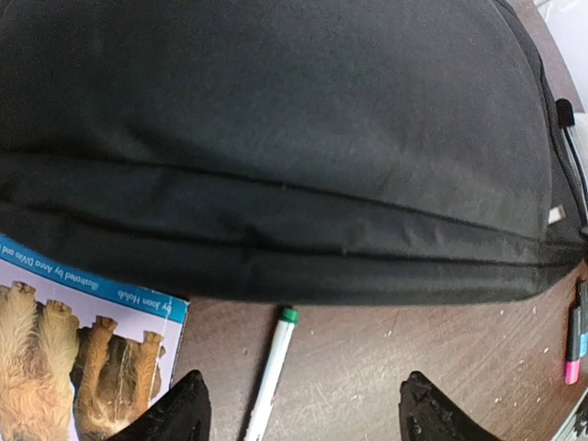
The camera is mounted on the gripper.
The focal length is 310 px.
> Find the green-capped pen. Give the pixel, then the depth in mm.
x=277, y=368, 155 mm
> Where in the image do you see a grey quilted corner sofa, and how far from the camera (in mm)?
I can't tell, because I don't see any grey quilted corner sofa.
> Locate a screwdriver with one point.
I'd need a view that shows the screwdriver, and this one doesn't.
